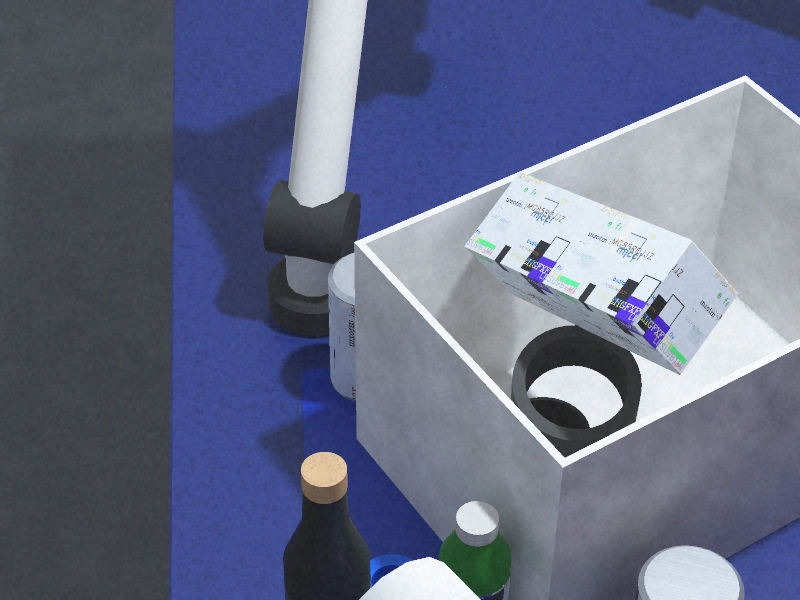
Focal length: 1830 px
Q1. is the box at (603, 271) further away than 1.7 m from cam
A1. No

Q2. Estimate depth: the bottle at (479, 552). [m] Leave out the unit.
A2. 1.3

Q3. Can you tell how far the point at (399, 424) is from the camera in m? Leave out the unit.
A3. 1.4

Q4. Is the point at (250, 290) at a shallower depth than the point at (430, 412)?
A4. No

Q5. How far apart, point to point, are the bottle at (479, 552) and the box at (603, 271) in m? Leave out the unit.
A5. 0.2

